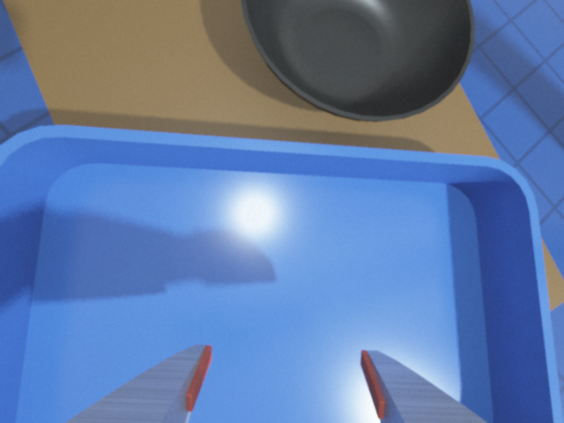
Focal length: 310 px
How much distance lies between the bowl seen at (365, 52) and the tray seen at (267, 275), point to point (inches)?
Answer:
around 7.5 in
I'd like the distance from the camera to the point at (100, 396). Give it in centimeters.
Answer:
around 18.1 cm
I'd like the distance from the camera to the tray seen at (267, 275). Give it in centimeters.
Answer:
around 20.7 cm
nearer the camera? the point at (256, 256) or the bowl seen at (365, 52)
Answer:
the point at (256, 256)
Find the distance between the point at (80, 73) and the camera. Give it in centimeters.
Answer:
around 21.0 cm
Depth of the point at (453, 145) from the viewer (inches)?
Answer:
around 9.8 in
